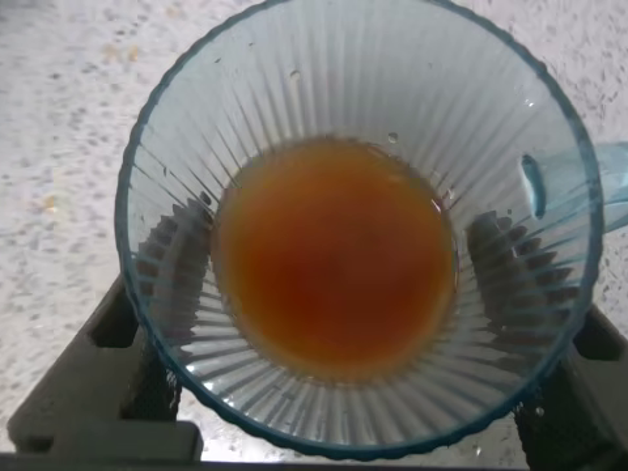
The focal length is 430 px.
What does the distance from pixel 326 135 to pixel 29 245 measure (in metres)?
0.155

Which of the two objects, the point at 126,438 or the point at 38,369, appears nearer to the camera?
the point at 126,438

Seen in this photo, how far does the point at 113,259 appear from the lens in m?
0.190

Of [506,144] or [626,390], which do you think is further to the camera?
[506,144]

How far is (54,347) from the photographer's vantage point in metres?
0.182

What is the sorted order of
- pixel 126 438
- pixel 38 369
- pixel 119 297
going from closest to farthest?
1. pixel 126 438
2. pixel 119 297
3. pixel 38 369

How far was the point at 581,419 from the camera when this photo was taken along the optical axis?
0.237 ft

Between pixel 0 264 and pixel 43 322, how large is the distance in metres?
0.035

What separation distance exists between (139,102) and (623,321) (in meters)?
0.247

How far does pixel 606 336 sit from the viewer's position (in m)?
0.082

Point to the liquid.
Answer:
[335,255]

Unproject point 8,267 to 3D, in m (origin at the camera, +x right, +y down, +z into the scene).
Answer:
(-0.140, 0.015, 0.188)

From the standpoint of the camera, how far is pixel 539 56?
217mm

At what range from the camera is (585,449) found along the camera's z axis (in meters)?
0.072

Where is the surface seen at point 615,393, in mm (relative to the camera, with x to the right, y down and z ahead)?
(51, 27, 72)

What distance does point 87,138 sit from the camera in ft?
0.662

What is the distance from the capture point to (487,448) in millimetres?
179

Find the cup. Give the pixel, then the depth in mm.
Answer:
(359,111), 117 mm

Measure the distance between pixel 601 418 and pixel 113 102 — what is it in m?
0.221
